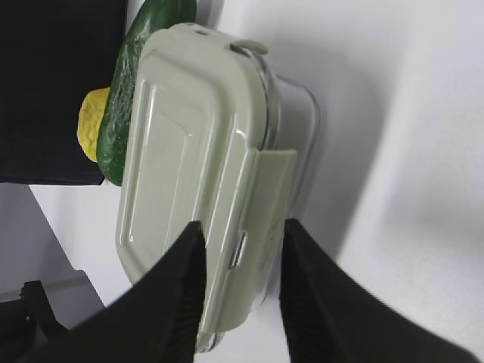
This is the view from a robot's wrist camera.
**What is the forward (approach-axis) distance from the jaw tips to the lemon?
A. 38.6 cm
B. 75.2 cm
C. 146.5 cm
D. 19.8 cm**
D.

**How far left or right should I steer the arm to line up with the lemon?
A. right by 11.5 cm
B. left by 11.5 cm**
B.

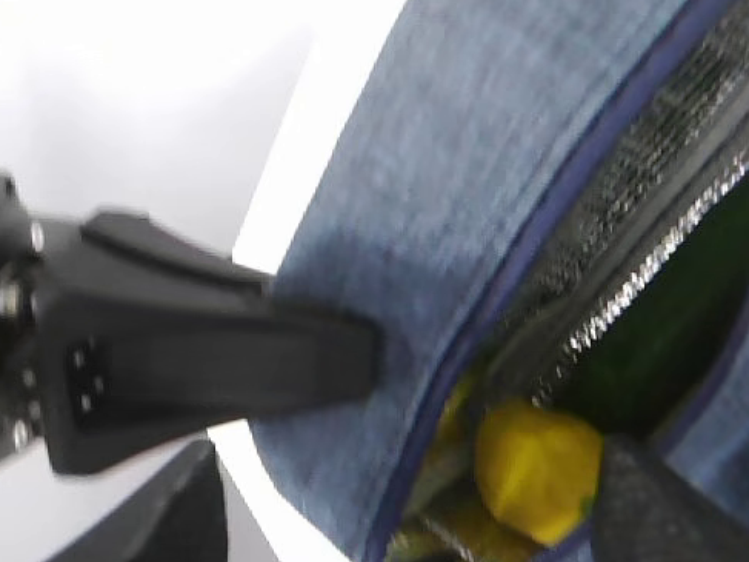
**What is the forward (approach-axis) distance from the jaw tips to the bag @ [542, 208]?**
2.0 cm.

**How far left or right should I steer the arm to line up with the bag @ [542, 208]?
A. right by 2.3 cm
B. left by 2.3 cm**
A.

